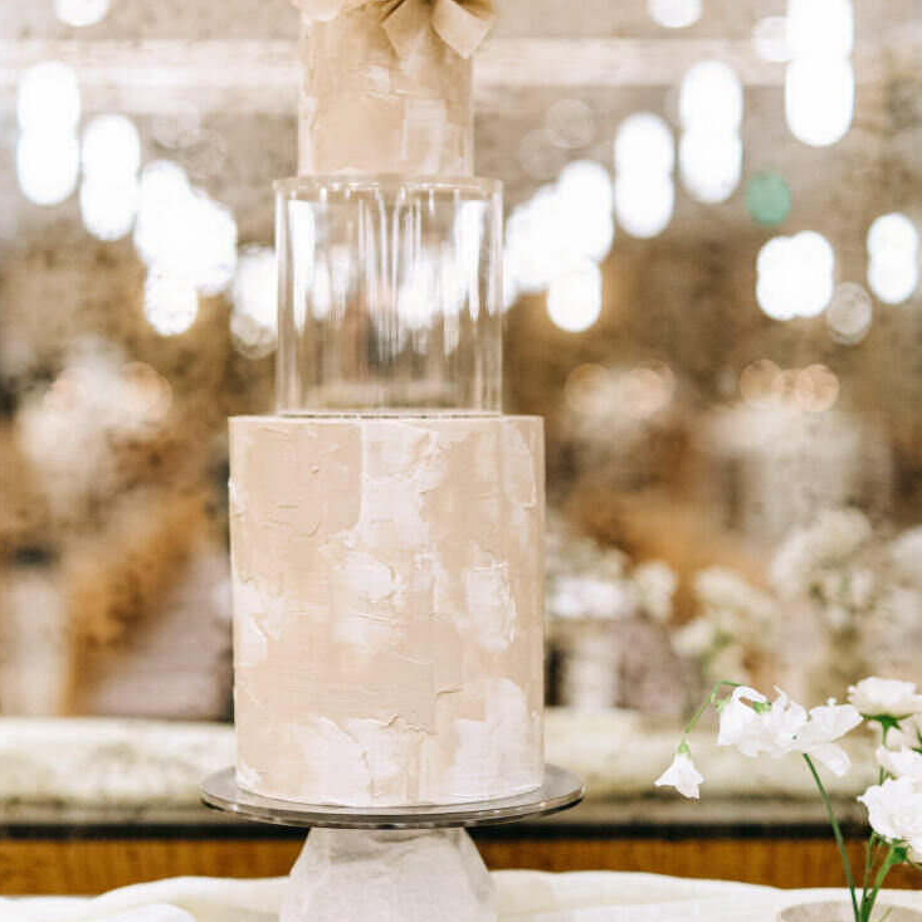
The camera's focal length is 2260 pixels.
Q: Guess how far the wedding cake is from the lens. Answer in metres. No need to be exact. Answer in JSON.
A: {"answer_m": 1.5}
